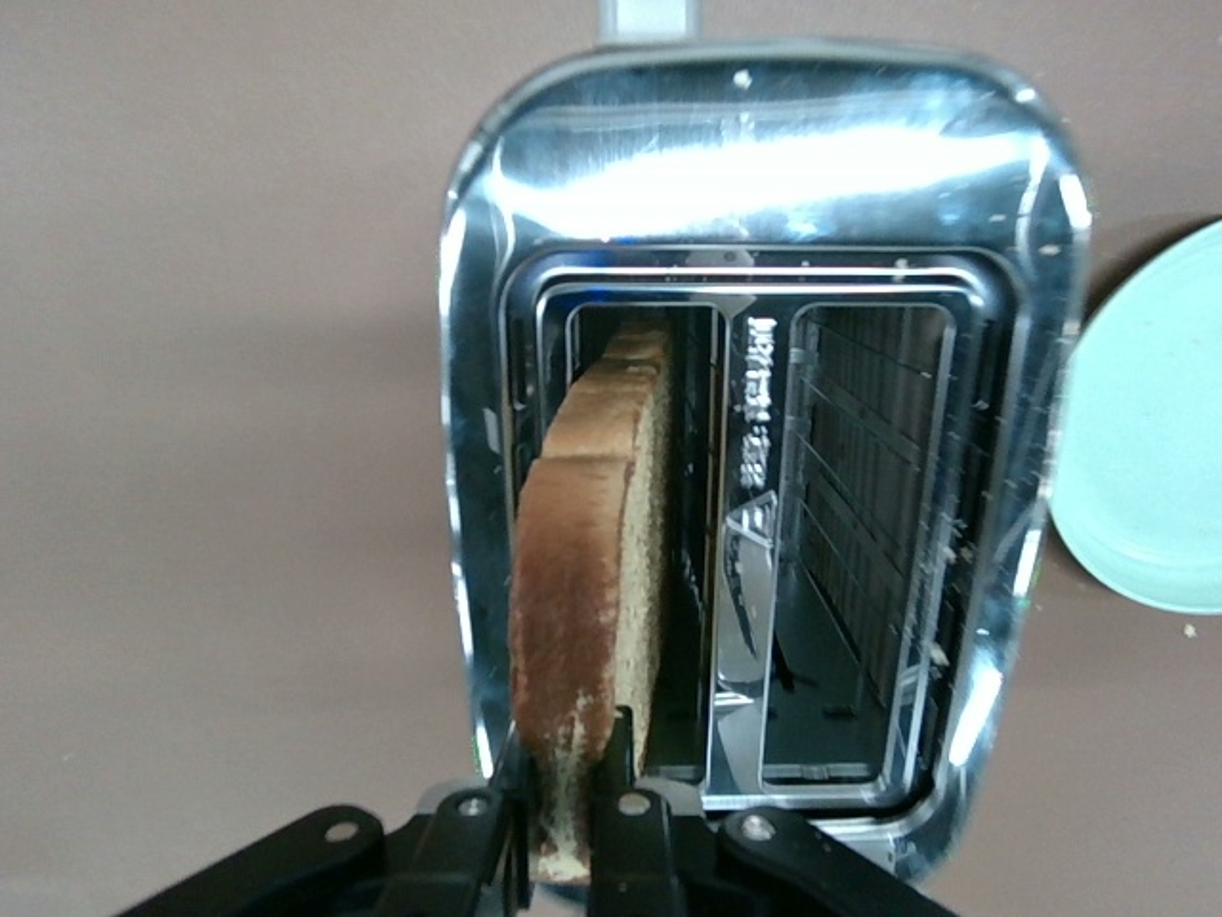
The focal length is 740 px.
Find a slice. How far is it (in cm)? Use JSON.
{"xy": [592, 554], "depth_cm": 13.5}
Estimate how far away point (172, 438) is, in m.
0.366
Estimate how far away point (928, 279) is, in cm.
16.5
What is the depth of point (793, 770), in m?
0.214
